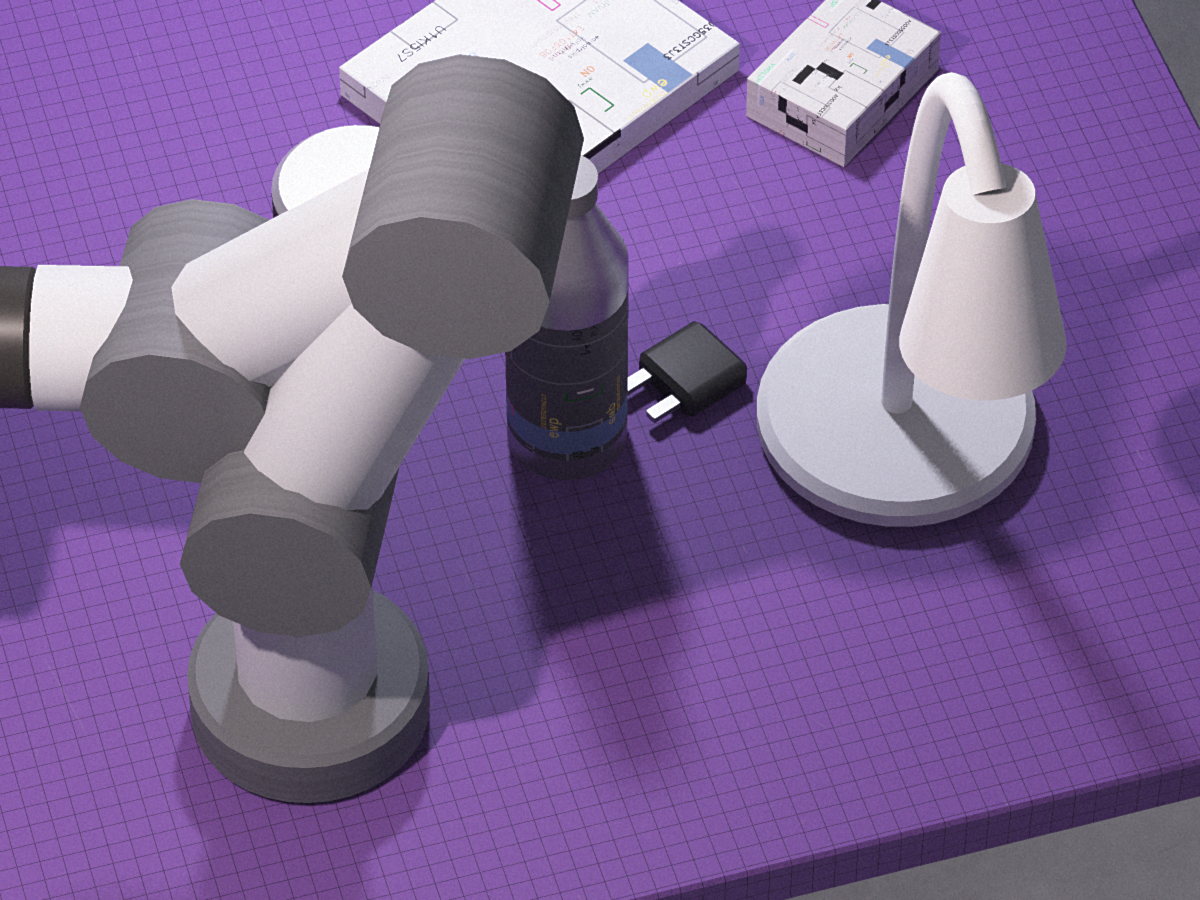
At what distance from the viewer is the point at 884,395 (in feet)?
8.048

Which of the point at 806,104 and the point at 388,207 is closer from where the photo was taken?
the point at 388,207

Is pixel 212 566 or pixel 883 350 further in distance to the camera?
pixel 883 350

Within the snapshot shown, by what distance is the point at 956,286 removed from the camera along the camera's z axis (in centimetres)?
220.9

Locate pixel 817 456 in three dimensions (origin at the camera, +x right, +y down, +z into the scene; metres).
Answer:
(0.105, 0.003, 2.440)

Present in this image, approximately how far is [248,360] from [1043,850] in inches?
50.38

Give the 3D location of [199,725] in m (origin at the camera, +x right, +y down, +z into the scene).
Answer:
(-0.185, 0.127, 2.330)

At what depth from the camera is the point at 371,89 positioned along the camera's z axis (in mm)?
2593

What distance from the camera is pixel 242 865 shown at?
2307 mm

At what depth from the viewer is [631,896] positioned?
90.41 inches

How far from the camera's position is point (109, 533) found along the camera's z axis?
243.3 centimetres

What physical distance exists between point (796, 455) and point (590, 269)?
159mm

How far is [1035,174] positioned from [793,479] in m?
0.249

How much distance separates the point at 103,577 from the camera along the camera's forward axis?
2.415 metres

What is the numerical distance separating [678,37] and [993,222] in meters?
0.464

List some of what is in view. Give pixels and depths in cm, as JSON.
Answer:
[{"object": "box", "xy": [843, 76], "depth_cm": 258.9}]

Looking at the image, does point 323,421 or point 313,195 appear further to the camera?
point 313,195

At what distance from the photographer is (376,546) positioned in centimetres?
221.8
